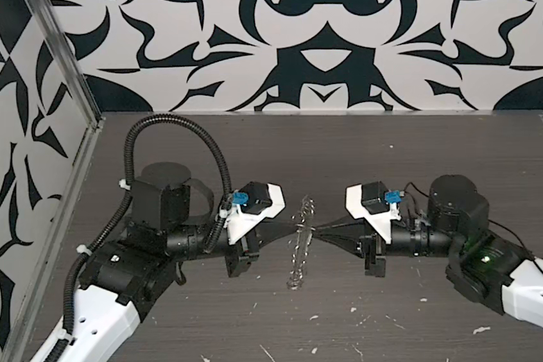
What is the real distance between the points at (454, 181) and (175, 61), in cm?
77.7
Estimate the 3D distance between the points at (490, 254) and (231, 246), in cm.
32.5
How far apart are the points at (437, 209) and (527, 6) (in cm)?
69.1
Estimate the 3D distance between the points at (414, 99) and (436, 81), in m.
0.068
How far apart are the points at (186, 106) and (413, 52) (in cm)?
58.4
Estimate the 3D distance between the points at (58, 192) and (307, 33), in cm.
67.9
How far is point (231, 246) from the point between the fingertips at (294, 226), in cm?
10.4
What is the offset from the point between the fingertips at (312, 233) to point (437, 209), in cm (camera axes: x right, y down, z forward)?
15.0, -4.2, -8.7
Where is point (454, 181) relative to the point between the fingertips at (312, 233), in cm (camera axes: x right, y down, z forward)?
17.3, -7.7, -8.2
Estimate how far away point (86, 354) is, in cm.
46.5
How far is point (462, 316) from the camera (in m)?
0.907
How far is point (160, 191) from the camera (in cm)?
53.6
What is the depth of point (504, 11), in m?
1.052
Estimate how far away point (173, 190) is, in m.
0.556
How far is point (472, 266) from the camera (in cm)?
59.5
